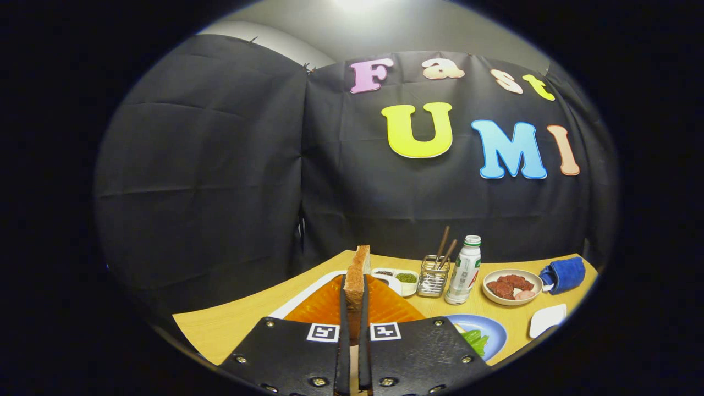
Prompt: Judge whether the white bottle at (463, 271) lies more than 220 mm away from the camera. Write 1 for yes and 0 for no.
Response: 1

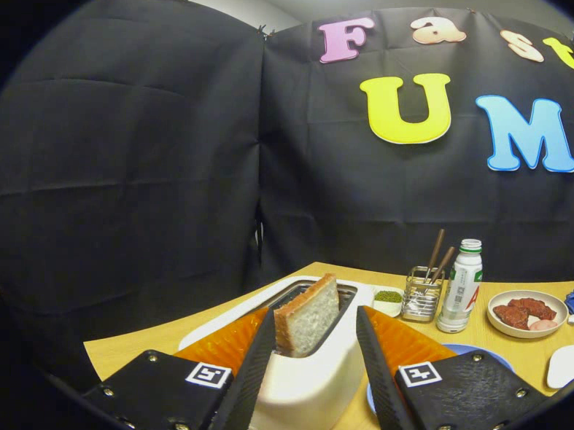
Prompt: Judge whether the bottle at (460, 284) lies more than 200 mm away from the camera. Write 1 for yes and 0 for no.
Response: 1

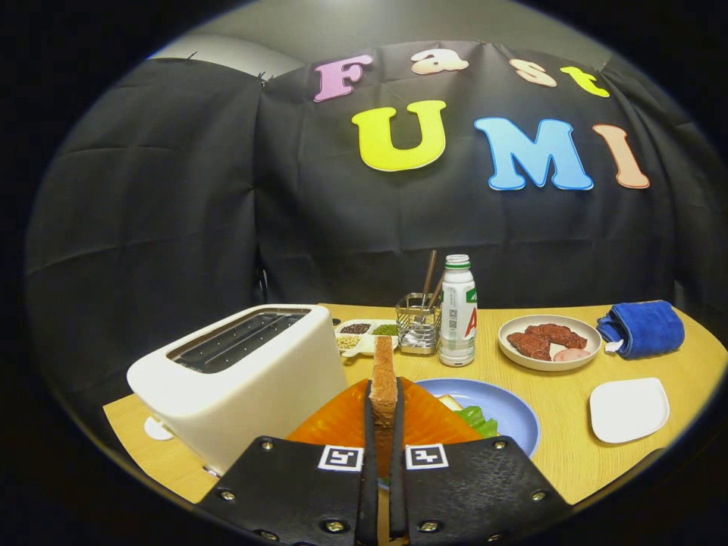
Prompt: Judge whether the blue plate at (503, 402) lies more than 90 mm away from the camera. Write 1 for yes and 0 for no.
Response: 1

